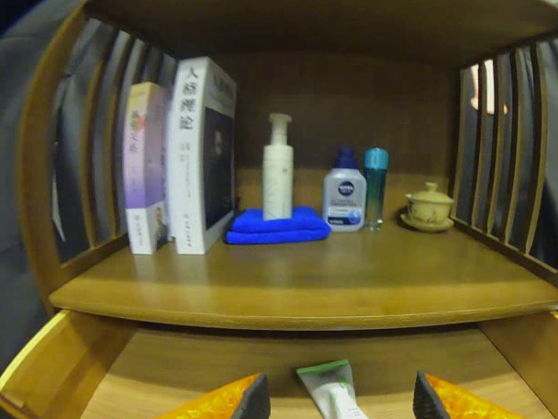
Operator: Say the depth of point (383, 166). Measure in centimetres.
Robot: 43.5 centimetres
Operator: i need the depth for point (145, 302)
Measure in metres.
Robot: 0.230 metres
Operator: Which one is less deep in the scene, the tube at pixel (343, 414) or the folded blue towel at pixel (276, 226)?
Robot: the tube
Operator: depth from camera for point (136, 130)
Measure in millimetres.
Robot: 331 millimetres
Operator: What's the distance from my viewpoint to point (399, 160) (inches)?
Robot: 20.7 inches
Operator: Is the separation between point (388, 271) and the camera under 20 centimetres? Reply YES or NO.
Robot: NO
